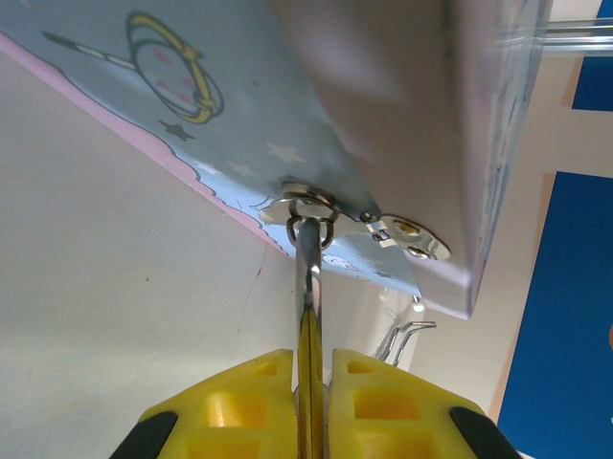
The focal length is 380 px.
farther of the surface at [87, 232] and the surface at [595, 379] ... the surface at [595, 379]
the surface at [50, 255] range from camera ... 7.6 cm
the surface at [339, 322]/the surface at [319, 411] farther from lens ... the surface at [339, 322]
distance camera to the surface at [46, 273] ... 7.6 cm
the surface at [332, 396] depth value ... 6.8 cm
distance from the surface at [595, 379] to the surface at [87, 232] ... 63.5 cm
